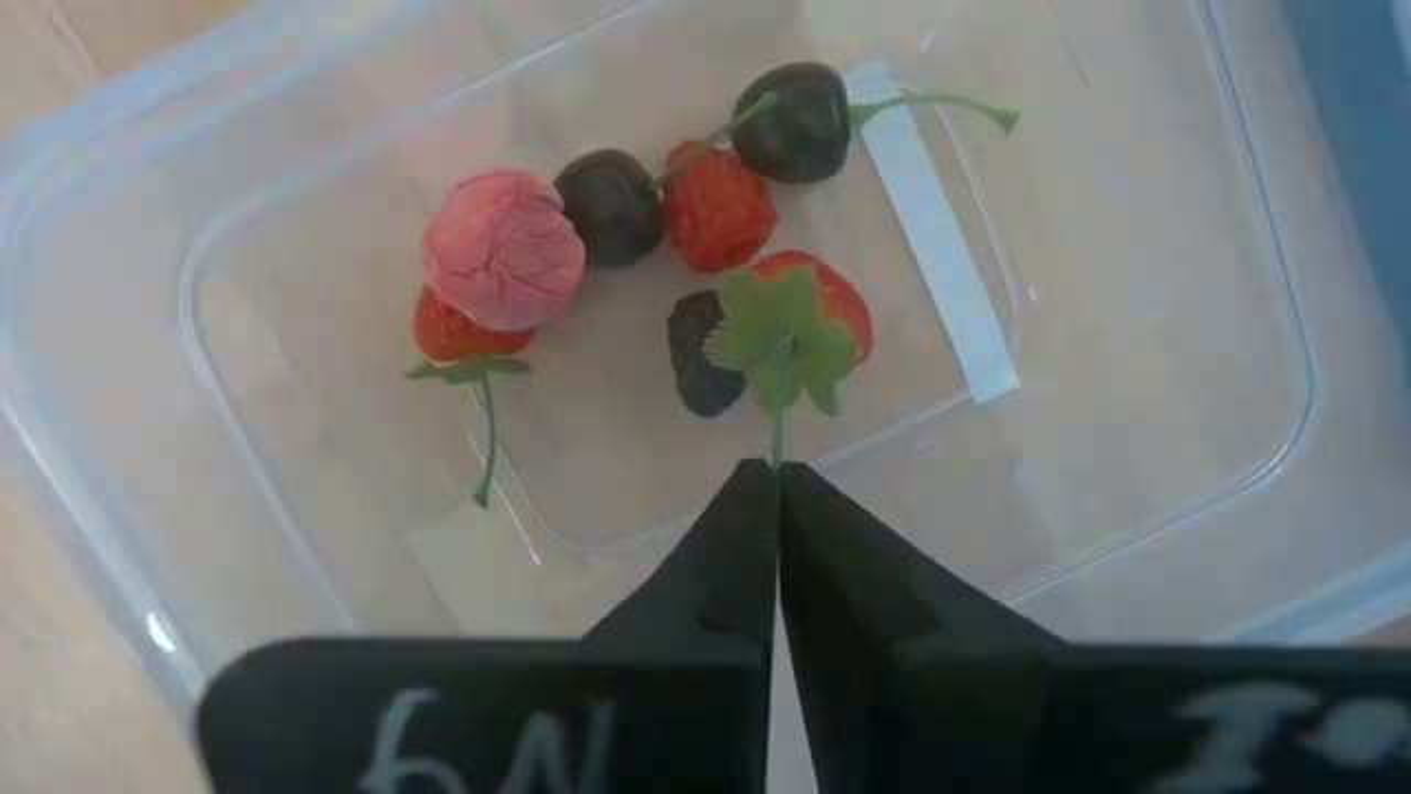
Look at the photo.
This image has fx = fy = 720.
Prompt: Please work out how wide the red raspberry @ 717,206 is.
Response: 2 cm

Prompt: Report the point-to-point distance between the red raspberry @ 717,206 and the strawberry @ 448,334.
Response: 6 cm

